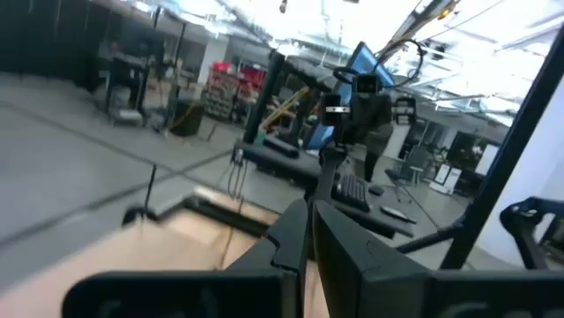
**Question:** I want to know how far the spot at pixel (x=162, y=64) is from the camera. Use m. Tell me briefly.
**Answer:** The camera is 4.81 meters from the spot at pixel (x=162, y=64).

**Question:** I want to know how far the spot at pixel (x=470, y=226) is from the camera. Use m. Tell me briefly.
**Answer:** The camera is 0.71 meters from the spot at pixel (x=470, y=226).

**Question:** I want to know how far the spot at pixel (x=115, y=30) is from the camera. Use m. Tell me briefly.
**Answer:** The camera is 4.60 meters from the spot at pixel (x=115, y=30).

